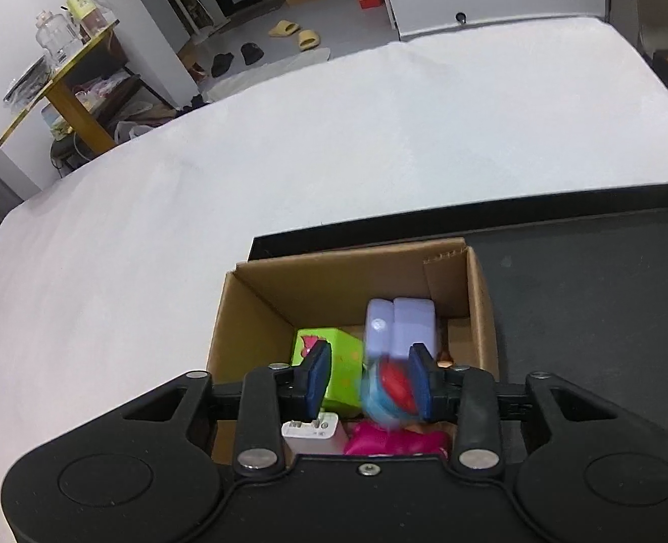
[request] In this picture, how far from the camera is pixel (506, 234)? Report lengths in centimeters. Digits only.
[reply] 26.5
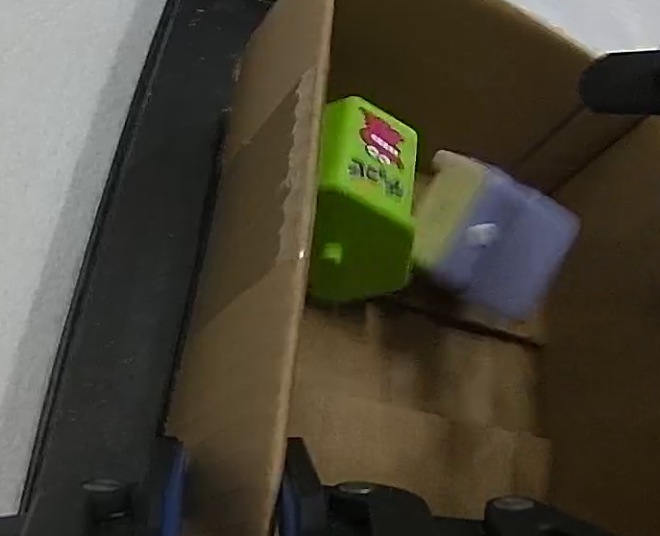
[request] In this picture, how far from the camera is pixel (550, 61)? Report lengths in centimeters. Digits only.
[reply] 24.0
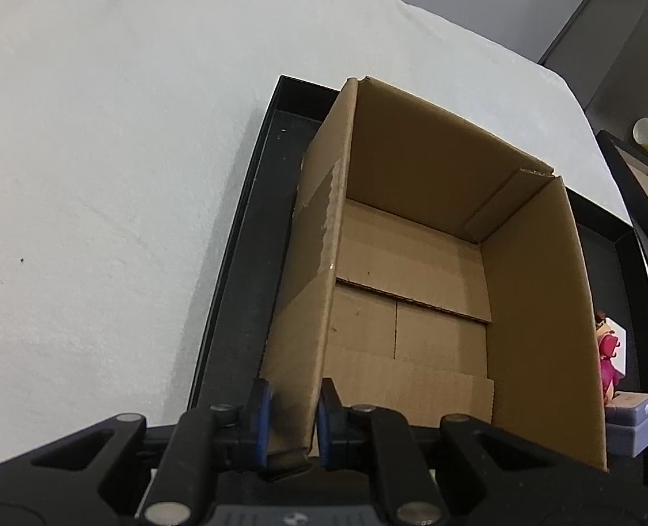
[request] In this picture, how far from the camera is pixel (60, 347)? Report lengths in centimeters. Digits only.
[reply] 18.1
